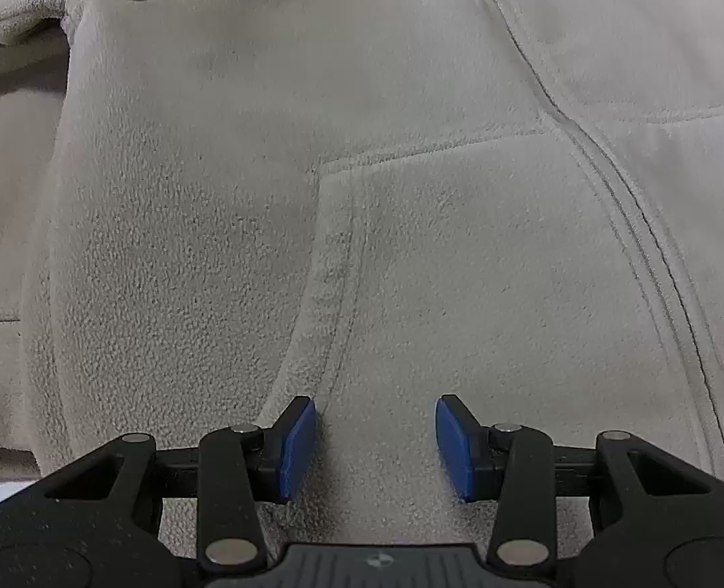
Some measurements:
Operator: Could you estimate how much farther point x=401, y=152 is from the camera than point x=241, y=406, in centimetres? Answer in a sentence.
Robot: It's 4.9 cm farther away.
Operator: What's the camera depth reading for point x=197, y=391, in centimetres? Tell me briefly.
Robot: 15.8 cm from the camera.
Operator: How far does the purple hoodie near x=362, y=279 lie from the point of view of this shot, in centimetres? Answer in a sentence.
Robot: I can't see the purple hoodie here.
Operator: How much distance separates the camera from the beige fleece hoodie near x=376, y=165, in centimetres? Tell me briefly.
Robot: Estimated at 20.5 cm.
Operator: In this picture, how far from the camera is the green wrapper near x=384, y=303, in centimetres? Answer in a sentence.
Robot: I can't find the green wrapper in this picture.
